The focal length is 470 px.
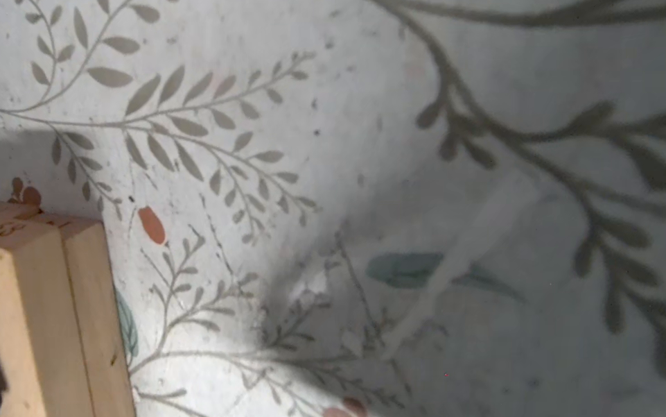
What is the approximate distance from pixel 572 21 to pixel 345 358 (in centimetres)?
6.7

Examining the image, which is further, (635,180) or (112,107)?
(112,107)

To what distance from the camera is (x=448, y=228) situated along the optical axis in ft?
0.292

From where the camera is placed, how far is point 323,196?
9.3cm

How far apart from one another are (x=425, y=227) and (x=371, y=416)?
42mm

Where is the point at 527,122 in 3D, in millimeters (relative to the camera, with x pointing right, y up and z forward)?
(27, 12, 81)

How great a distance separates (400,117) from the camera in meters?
0.085

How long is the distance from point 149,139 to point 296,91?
0.123 ft

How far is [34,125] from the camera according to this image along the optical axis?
0.110m

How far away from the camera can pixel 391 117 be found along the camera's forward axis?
86 millimetres

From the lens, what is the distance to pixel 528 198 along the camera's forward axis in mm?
84

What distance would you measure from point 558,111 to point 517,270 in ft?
0.080

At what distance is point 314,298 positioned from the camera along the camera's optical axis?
0.332 feet

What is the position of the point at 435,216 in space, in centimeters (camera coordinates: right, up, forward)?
(1.6, -0.1, 8.9)

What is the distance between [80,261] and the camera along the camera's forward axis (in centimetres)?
10.6

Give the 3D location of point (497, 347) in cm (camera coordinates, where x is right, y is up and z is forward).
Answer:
(2.6, -2.2, 9.3)

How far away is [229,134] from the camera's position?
0.311ft

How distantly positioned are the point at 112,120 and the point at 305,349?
0.067m

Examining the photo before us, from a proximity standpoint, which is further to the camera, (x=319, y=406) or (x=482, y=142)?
(x=319, y=406)

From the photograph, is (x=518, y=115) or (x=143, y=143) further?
(x=143, y=143)

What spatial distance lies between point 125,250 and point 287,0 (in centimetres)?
7.1
